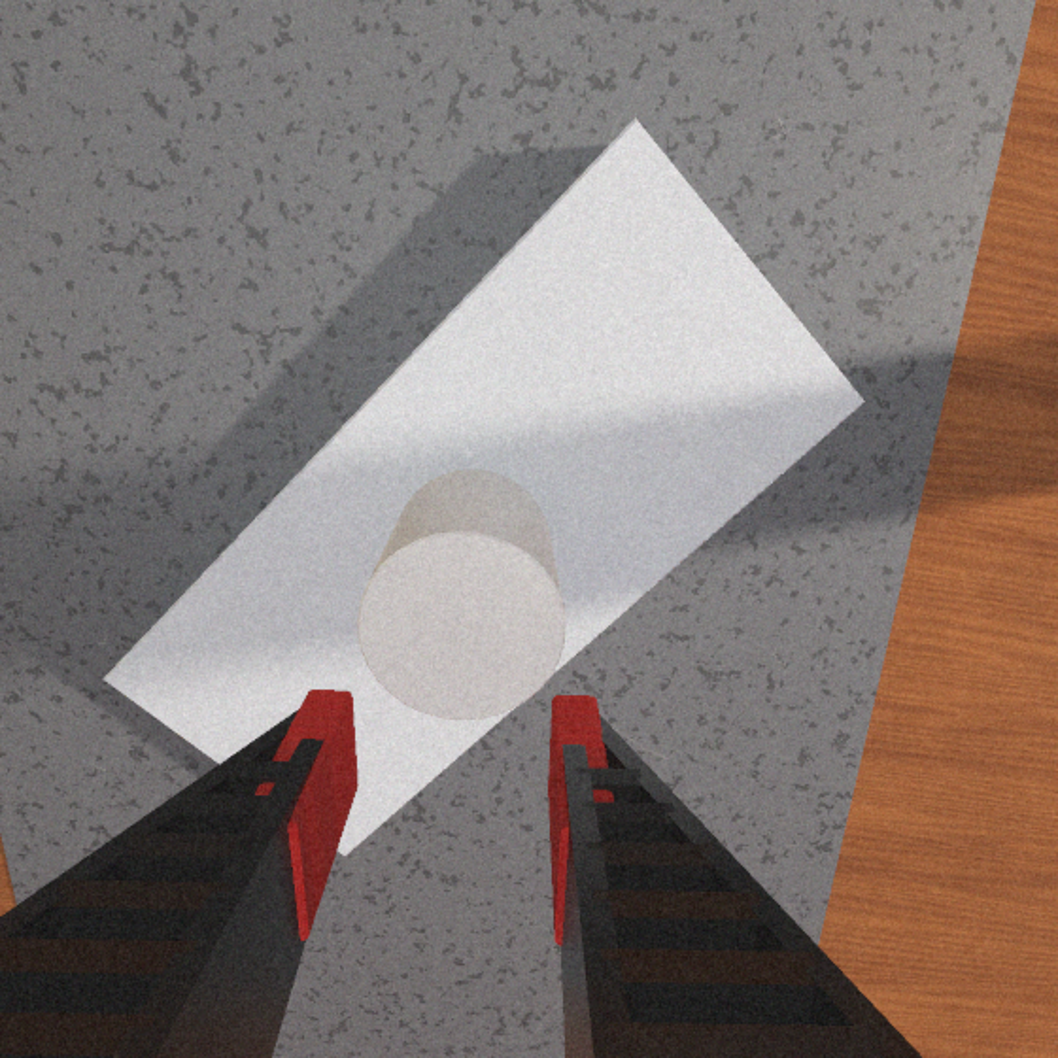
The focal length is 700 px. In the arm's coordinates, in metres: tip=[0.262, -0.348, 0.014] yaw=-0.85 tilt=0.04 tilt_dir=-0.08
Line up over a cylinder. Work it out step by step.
Cylinder: pixel (465, 599)
Going straight down, the gripper lands at: (464, 645)
Gap right in the image ≈ 0.000 m
Gap up in the image ≈ 0.011 m
Image right, in the arm's axes = (cos(yaw), sin(yaw)) = (cos(-0.85), sin(-0.85)) = (0.660, -0.751)
Image up, in the arm's axes = (-sin(yaw), cos(yaw)) = (0.751, 0.660)
Move = gap right × image right + gap up × image up = 0.000 × (0.660, -0.751) + 0.011 × (0.751, 0.660) = (0.008, 0.007) m
Goal = tip + move = (0.262, -0.348) + (0.008, 0.007) = (0.270, -0.341) m
Length of the move = √(0.008² + 0.007²) = 0.011 m
Already lined up (within 0.02 m)? 0.011 < 0.02, so yes
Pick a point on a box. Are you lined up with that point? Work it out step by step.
Box: pixel (537, 392)
Going straight down, the gripper lands at: (464, 645)
Gap right in the image ≈ 0.016 m
Gap up in the image ≈ 0.046 m
Image right, in the arm's axes = (cos(yaw), sin(yaw)) = (cos(-0.85), sin(-0.85)) = (0.660, -0.751)
Image up, in the arm's axes = (-sin(yaw), cos(yaw)) = (0.751, 0.660)
Move = gap right × image right + gap up × image up = 0.016 × (0.660, -0.751) + 0.046 × (0.751, 0.660) = (0.045, 0.018) m
Goal = tip + move = (0.262, -0.348) + (0.045, 0.018) = (0.307, -0.330) m
Length of the move = √(0.045² + 0.018²) = 0.048 m
Lined up (within 0.02 m)? 0.048 ≥ 0.02, so no
